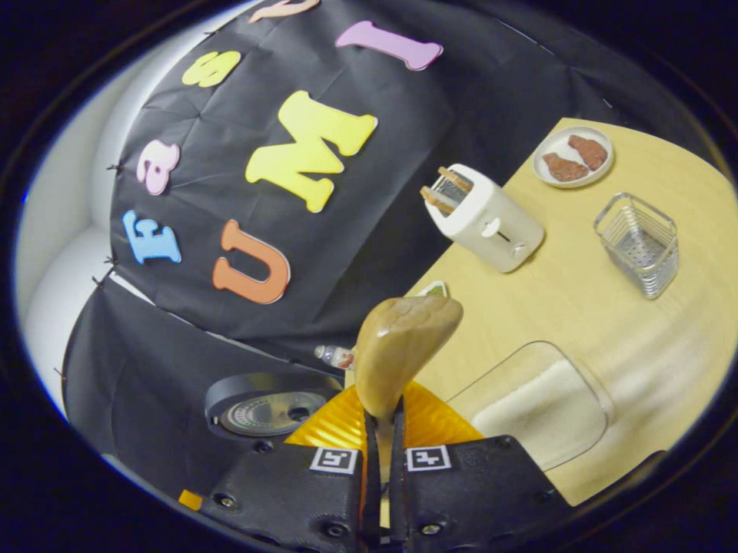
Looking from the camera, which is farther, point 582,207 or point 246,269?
point 246,269

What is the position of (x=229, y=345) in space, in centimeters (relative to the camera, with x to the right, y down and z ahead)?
(-61.3, 33.4, 92.1)

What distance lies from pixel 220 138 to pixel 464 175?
746 mm

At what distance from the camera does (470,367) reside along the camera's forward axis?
1.351 feet

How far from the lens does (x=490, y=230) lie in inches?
13.51

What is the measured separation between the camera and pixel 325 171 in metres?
0.651

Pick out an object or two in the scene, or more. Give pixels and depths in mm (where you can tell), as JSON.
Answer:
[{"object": "chopstick holder", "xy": [639, 243]}, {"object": "wooden spoon", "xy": [403, 346], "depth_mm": 82}]

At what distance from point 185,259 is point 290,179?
0.580 meters

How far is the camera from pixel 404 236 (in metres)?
0.736

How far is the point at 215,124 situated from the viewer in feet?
1.774

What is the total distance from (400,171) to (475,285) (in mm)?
402

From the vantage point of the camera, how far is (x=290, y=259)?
2.633 feet

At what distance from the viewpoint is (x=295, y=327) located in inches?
37.36

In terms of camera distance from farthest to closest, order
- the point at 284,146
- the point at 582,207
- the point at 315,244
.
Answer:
the point at 315,244
the point at 284,146
the point at 582,207

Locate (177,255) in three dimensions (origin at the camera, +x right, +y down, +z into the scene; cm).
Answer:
(-78.6, -10.5, 79.1)

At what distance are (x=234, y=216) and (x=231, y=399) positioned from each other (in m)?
0.681

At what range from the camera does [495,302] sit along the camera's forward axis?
43.7cm
